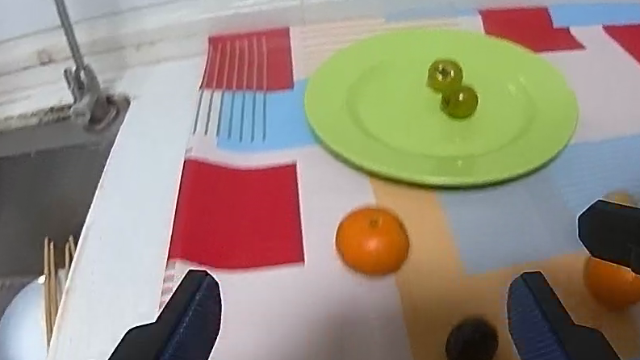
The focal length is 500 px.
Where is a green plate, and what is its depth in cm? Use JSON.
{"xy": [370, 119], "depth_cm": 38.6}
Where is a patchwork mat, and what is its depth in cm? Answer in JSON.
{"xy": [241, 216], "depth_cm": 31.4}
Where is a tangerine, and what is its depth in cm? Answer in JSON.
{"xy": [372, 242], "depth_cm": 26.1}
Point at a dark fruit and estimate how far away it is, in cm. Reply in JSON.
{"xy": [471, 343], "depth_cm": 21.9}
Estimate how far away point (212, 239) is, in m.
0.294
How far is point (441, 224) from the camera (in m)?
0.305
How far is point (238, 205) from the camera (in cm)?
32.3
